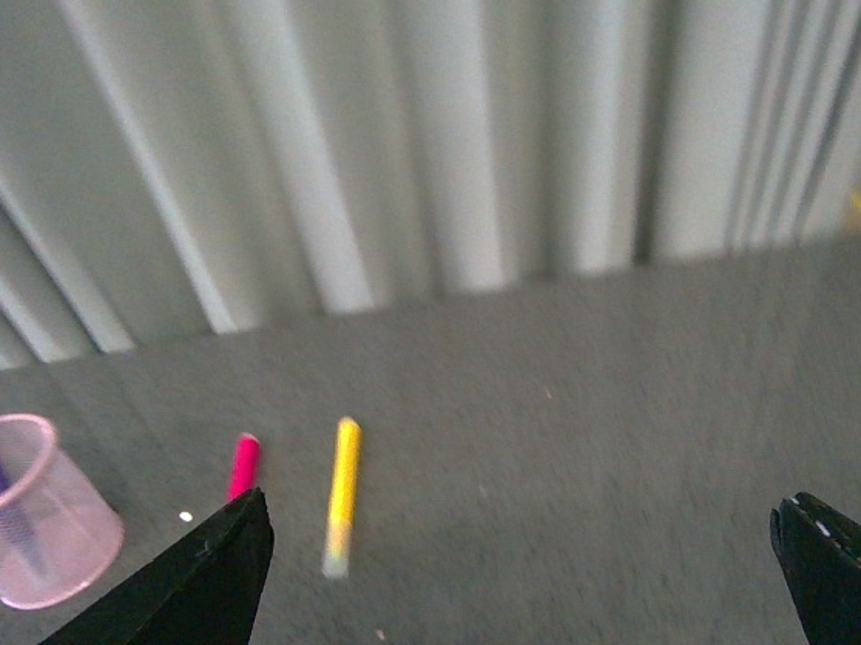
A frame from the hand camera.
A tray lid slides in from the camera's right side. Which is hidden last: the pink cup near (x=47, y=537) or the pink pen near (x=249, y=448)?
The pink cup.
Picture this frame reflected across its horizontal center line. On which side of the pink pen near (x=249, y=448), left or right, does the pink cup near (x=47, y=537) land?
Left.
